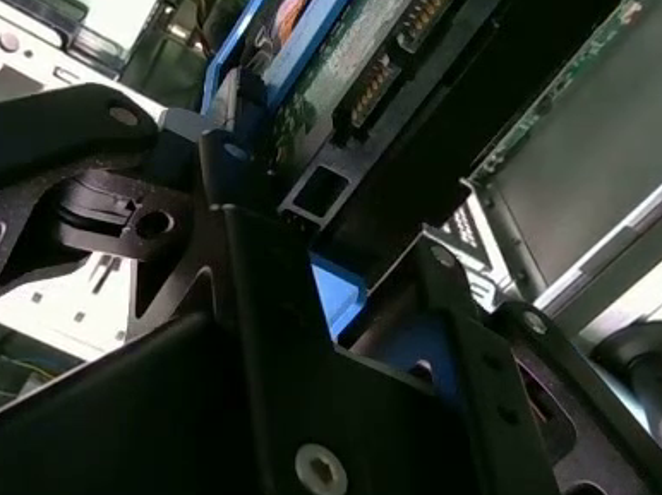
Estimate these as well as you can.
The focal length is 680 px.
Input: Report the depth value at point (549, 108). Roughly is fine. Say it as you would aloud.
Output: four hundred sixty-two millimetres
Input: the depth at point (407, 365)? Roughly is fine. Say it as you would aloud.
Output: one hundred eleven millimetres
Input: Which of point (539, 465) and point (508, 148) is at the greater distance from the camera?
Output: point (508, 148)
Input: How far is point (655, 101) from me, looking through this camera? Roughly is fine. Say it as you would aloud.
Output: three hundred sixty-four millimetres
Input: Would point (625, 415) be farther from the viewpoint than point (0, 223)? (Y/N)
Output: Y
